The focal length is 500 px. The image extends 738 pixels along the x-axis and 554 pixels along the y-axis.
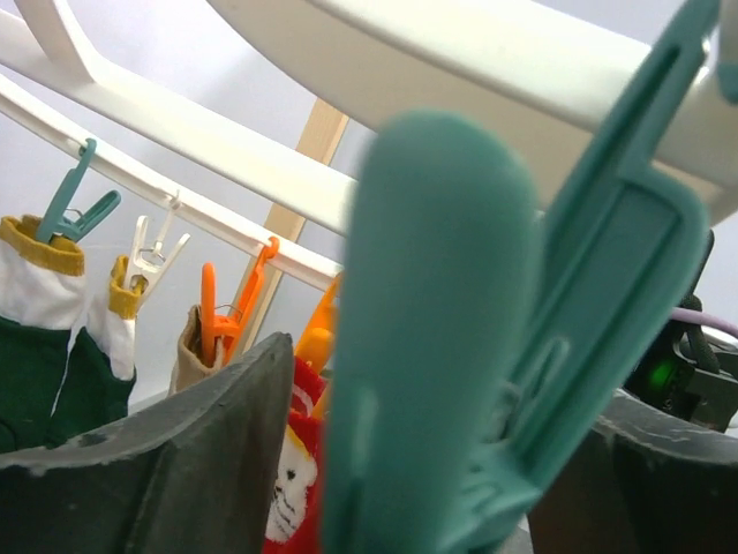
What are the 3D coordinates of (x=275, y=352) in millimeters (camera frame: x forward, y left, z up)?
(135, 25, -20)

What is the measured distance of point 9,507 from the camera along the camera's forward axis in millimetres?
50

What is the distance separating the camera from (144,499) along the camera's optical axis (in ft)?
0.224

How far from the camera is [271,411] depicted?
0.132m

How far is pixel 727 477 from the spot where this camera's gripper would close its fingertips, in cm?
10.5

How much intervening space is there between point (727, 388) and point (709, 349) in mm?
24

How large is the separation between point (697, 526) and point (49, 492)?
2.76 inches

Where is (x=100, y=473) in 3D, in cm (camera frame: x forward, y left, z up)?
(5.9, 3.1, -2.3)

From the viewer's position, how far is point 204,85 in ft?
2.036

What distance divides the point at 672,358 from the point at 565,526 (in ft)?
0.725

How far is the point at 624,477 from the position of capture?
0.228 feet

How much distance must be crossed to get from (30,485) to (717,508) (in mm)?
69

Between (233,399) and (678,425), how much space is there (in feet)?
0.265

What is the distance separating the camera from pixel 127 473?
0.065 meters

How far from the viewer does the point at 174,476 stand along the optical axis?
0.077 meters

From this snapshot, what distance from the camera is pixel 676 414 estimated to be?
276 millimetres

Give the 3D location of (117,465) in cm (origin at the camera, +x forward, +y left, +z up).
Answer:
(6.2, 3.1, -2.3)

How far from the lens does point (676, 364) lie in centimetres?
27.1
